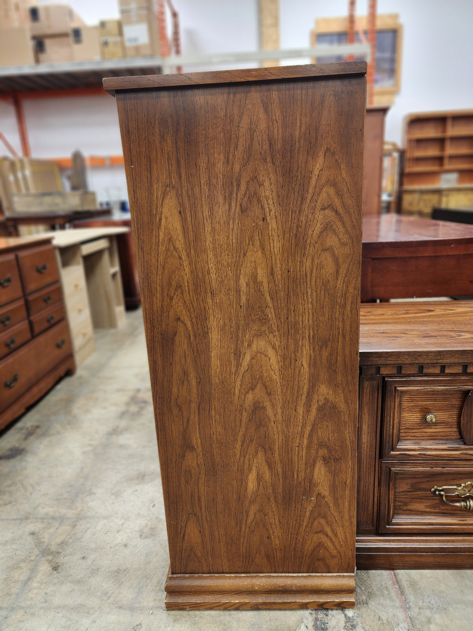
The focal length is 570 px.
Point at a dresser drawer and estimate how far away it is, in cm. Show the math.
Position in the image: (38, 267)
Endpoints: (29, 293), (44, 245)
Size in the image = √((44 − 29)² + (293 − 245)²) = 50 px
Actual size ≈ 21.8 cm
Depth = focal length × actual size / size in the image = 570 × 21.8 / 50 = 248.5 cm
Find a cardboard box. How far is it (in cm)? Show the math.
Position in the image: (53, 20)
Endpoints: (30, 21), (81, 19)
Size in the image = √((81 − 30)² + (21 − 19)²) = 51 px
Actual size ≈ 37.7 cm
Depth = focal length × actual size / size in the image = 570 × 37.7 / 51 = 421.4 cm
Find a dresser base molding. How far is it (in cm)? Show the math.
Position in the image: (261, 590)
Endpoints: (166, 592), (354, 590)
Size in the image = √((354 − 166)² + (592 − 590)²) = 188 px
Actual size ≈ 49.4 cm
Depth = focal length × actual size / size in the image = 570 × 49.4 / 188 = 149.8 cm
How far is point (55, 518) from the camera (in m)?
1.83
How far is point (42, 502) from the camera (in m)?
1.91
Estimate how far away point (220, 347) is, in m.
1.39
